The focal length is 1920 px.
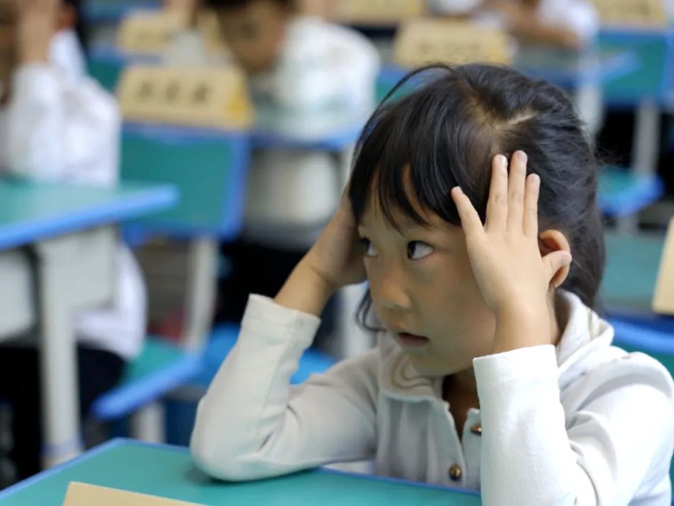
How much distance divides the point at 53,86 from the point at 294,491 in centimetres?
214

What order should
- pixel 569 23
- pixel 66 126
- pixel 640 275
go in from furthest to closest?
pixel 569 23
pixel 66 126
pixel 640 275

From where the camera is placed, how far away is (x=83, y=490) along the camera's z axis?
1.45m

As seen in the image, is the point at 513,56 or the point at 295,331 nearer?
the point at 295,331

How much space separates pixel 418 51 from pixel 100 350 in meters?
2.35

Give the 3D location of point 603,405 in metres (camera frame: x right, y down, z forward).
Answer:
(0.22, 0.12, 1.57)

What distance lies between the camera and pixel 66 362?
304 cm

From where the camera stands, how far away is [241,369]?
1753mm

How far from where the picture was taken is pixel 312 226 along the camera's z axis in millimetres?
4612

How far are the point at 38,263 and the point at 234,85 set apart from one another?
1.50 meters

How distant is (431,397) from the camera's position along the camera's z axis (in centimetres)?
174

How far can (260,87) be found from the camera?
5.25 meters

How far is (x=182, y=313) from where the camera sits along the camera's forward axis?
541 cm

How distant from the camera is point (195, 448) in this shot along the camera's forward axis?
1701 mm

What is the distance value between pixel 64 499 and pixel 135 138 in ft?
8.56

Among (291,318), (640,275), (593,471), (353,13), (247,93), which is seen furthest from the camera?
(353,13)

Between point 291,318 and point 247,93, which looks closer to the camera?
point 291,318

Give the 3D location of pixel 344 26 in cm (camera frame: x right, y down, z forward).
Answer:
(3, -102, 862)

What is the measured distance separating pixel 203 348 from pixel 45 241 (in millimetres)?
1111

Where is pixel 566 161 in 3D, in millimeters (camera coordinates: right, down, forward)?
(200, -79, 1678)

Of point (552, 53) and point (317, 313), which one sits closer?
point (317, 313)

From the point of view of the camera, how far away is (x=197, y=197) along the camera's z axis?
3821 millimetres

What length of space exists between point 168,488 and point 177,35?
4.40 m
